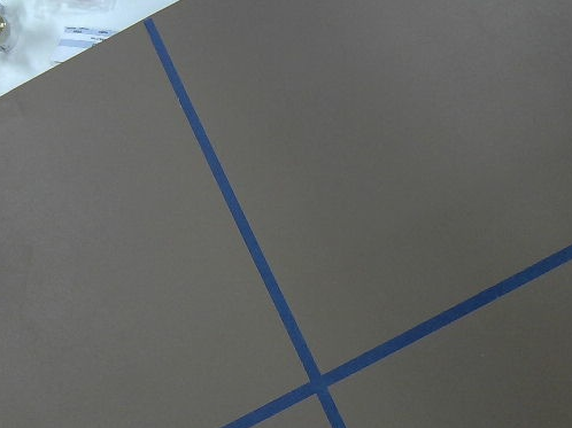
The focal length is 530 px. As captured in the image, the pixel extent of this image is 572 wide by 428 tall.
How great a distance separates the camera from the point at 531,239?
433 millimetres

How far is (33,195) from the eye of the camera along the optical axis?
1.735ft

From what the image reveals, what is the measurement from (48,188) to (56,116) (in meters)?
0.077

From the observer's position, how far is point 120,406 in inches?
18.21

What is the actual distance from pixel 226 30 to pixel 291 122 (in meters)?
0.124

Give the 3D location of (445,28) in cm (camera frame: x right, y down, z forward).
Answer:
(14.9, -17.5, 49.3)

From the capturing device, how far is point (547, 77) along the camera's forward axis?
18.25 inches

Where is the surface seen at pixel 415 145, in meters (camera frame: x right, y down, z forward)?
(0.115, -0.061, 0.471)

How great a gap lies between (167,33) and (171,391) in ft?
1.143

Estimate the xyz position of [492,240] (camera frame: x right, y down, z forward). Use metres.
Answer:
(0.171, 0.022, 0.439)

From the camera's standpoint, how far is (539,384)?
0.407 meters

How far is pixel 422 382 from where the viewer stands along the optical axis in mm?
423

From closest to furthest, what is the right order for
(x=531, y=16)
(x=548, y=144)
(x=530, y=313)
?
(x=530, y=313) → (x=548, y=144) → (x=531, y=16)

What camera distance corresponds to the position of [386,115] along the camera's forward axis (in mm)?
483

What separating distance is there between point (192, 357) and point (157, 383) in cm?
3.7

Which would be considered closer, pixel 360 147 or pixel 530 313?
pixel 530 313

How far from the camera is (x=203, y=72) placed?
20.78 inches

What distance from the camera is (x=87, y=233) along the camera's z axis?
508mm

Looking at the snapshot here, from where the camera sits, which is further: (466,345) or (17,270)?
(17,270)

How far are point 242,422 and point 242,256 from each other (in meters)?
0.138

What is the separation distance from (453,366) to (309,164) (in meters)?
0.210

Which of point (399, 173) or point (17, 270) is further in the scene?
point (17, 270)

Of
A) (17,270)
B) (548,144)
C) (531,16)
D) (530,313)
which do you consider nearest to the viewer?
(530,313)
